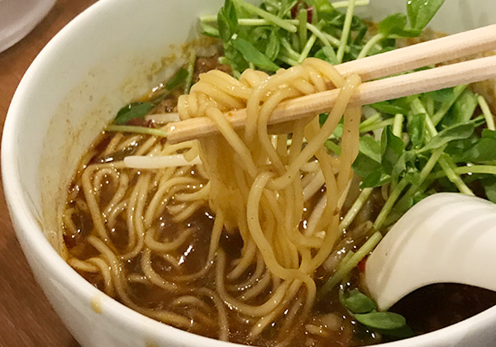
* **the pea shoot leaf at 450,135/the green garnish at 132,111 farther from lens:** The green garnish.
